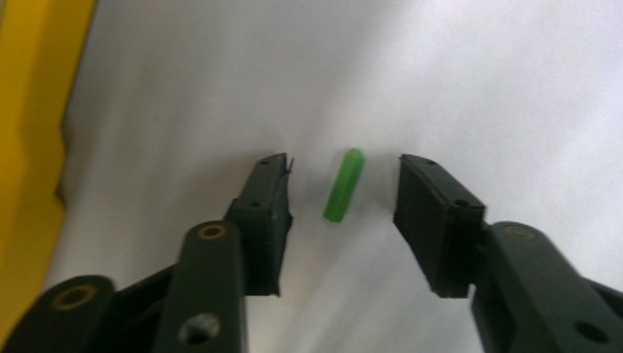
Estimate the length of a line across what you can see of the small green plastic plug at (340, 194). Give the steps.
True span ≈ 2.7 cm
Edge pixels: (331, 221), (358, 148)
Span in pixels = √((358 - 331)² + (221 - 148)²) = 78 px
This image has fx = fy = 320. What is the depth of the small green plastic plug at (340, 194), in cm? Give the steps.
Distance from the camera = focal length × true span / span in pixels = 320 × 2.7 / 78 = 11.1 cm
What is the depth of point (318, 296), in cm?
12.4
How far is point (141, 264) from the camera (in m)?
0.13
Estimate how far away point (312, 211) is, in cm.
11.5
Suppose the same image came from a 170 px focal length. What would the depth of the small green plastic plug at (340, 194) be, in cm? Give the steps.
Distance from the camera = focal length × true span / span in pixels = 170 × 2.7 / 78 = 5.9 cm
